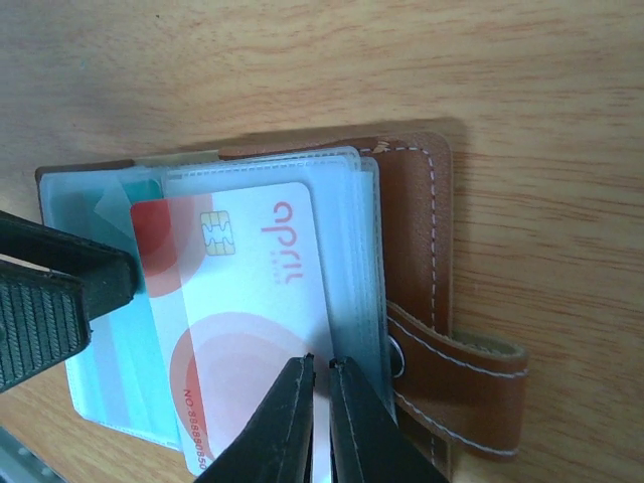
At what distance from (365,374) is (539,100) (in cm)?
6.5

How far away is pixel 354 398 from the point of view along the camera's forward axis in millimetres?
70

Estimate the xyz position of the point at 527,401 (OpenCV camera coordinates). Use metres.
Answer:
(0.043, 0.033, 0.080)

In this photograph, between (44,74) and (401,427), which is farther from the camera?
(44,74)

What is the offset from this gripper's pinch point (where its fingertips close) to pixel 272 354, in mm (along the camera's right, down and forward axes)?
(-12, -5, 4)

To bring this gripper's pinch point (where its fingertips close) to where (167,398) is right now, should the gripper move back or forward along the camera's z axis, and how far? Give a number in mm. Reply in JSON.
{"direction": "forward", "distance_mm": 33}

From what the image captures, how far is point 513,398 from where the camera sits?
2.76 inches

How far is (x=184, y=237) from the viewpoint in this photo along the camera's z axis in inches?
4.05

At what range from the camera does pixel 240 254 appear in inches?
3.79

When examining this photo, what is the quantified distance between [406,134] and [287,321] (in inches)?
1.98

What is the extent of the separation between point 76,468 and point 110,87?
0.184m

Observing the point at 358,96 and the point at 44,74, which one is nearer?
the point at 358,96

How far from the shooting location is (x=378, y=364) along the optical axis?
87mm

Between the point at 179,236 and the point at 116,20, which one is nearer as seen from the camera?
the point at 179,236

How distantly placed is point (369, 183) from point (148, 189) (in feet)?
0.225

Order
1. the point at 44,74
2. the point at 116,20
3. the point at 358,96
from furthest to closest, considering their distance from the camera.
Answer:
the point at 44,74
the point at 116,20
the point at 358,96

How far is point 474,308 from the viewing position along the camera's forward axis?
0.269 ft

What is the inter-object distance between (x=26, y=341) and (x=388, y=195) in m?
0.082

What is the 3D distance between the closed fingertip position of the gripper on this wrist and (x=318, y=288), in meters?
0.024

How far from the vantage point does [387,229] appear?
8.7 centimetres

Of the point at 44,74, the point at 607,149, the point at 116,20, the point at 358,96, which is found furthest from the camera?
the point at 44,74

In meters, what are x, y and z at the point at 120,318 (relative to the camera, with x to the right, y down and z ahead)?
(-0.066, 0.027, 0.131)

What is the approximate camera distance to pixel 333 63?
8.9 centimetres

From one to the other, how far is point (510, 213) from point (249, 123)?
0.067 m

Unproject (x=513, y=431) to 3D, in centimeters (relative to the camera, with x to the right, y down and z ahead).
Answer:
(3.6, 3.5, 7.2)

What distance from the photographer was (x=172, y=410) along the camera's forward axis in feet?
0.418

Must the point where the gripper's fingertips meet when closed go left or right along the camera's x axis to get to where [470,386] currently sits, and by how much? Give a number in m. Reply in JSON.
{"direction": "right", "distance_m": 0.028}
